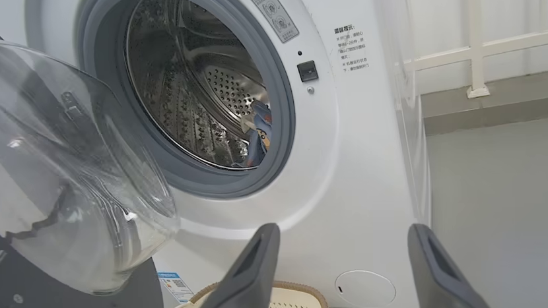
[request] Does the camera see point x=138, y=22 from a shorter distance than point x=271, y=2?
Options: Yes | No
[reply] No
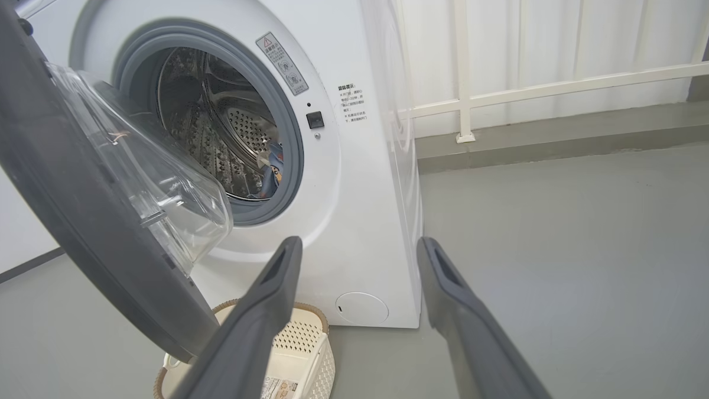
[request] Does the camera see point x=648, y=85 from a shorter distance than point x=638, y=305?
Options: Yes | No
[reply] No
